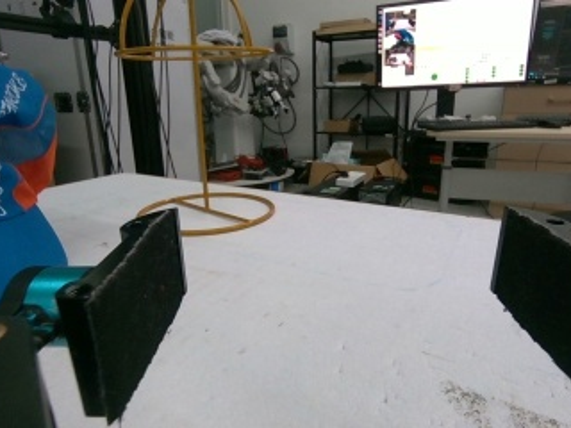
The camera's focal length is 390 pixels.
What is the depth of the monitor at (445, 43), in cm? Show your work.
Real size ≈ 59.2 cm
Edges: (377, 43), (529, 43)
Apparent size = 529 - 377 = 152 px
Distance = focal length * real size / apparent size = 390 * 59.2 / 152 = 151.9 cm
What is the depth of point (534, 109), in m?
2.19
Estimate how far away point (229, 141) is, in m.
3.20
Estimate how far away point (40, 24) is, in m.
1.00
